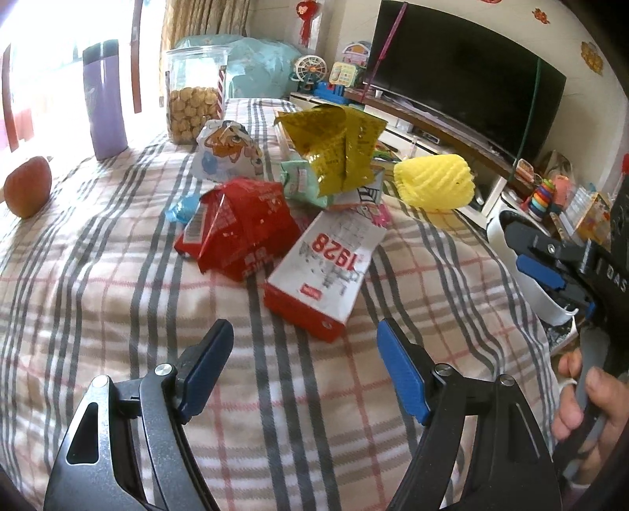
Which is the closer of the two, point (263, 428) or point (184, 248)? Point (263, 428).
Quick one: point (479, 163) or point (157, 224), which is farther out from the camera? Point (479, 163).
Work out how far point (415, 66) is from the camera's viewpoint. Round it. 1.01 m.
